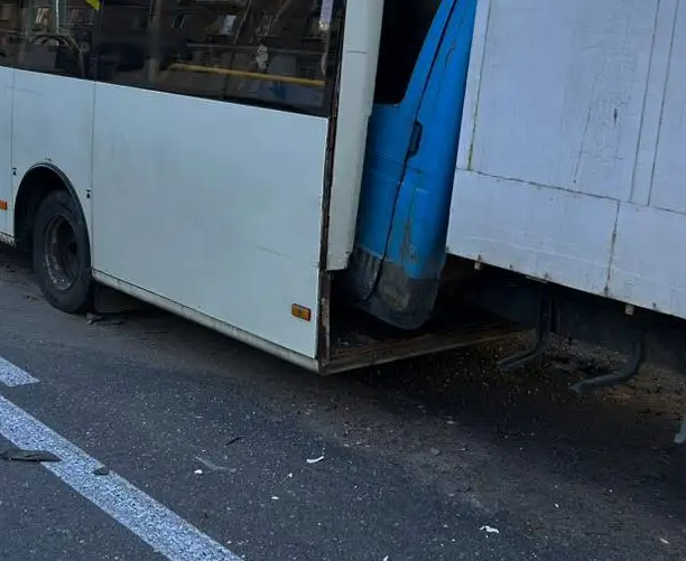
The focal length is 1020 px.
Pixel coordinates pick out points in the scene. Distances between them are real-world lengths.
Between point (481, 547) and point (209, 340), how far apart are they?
2.92m

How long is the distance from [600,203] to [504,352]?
2911 mm

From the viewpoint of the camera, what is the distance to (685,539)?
4.09 meters

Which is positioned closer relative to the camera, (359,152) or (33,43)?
(359,152)

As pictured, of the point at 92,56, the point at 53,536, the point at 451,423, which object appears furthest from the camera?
the point at 92,56

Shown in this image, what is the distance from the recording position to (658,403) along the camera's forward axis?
18.4ft

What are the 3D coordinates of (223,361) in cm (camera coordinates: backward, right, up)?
(-613, -69, -46)

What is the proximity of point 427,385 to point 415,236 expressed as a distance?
5.06 ft

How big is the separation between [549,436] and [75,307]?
3.30 m

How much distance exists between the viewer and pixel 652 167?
11.4 ft

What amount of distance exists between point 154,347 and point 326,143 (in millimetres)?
2268

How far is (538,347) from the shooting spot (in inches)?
177

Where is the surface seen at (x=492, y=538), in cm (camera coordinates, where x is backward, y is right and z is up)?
(-408, 59, -101)

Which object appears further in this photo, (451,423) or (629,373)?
(451,423)

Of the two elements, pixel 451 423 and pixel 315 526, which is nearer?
pixel 315 526

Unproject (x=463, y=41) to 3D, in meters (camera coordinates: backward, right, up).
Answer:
(-4.36, 0.53, 1.05)

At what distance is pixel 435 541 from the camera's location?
4042 mm

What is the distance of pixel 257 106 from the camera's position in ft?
16.5

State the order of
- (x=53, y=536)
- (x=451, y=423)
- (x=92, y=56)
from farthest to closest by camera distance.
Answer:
1. (x=92, y=56)
2. (x=451, y=423)
3. (x=53, y=536)

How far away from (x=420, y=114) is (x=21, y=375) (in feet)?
8.98

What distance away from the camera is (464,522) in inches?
166

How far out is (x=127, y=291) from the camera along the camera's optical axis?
6.24 meters

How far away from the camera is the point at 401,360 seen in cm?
593
